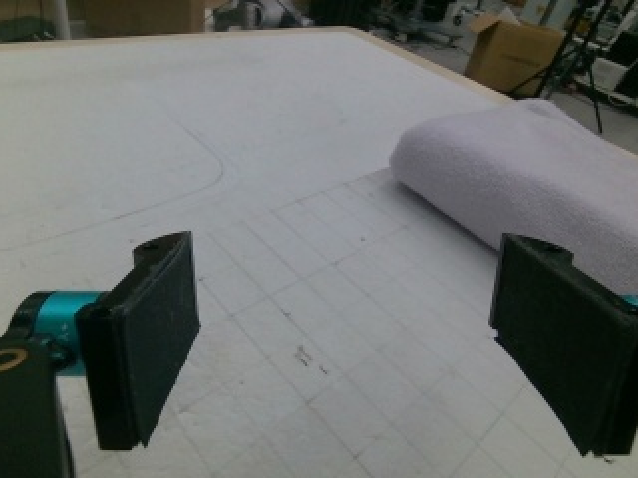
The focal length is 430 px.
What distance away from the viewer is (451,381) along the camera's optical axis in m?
0.175

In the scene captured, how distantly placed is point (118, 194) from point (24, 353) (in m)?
0.176

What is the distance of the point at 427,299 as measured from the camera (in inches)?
8.19

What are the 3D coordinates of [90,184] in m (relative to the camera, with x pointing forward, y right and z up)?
(0.222, -0.120, 0.029)

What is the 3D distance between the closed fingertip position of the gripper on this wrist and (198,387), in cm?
7.5

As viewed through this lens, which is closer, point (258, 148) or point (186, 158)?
point (186, 158)

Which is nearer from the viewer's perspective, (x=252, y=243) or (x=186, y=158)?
(x=252, y=243)

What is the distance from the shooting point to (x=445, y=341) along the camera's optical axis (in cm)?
19.1

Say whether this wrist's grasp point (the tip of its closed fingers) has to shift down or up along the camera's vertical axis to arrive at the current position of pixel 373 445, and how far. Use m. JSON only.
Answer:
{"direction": "down", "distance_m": 0.063}

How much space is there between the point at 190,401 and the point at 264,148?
18.2 centimetres

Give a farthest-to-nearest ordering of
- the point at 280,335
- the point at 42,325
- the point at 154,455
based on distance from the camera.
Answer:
the point at 280,335
the point at 154,455
the point at 42,325

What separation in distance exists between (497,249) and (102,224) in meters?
0.208

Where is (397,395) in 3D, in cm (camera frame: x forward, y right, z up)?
(16.5, 3.0, -5.9)

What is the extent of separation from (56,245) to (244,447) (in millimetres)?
121

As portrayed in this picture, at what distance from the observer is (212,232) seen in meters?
0.213

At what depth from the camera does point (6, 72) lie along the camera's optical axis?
297 mm

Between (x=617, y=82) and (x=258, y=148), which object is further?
(x=617, y=82)

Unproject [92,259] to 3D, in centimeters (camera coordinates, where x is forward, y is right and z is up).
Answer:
(18.4, -9.8, -0.9)

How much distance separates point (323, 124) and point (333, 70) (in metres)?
0.131

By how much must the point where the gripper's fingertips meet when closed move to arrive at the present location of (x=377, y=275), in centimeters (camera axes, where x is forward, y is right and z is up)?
(10.0, 2.3, -1.1)

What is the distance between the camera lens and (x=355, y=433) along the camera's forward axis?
15.0cm

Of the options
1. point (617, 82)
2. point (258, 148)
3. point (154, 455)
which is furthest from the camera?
point (617, 82)

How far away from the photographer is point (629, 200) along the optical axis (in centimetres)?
22.9

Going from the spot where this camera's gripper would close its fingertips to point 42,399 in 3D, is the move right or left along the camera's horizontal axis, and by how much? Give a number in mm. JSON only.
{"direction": "left", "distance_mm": 40}

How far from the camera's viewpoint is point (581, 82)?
9.266ft

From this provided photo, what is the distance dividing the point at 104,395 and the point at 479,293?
19.1 centimetres

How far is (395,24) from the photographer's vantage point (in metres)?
3.122
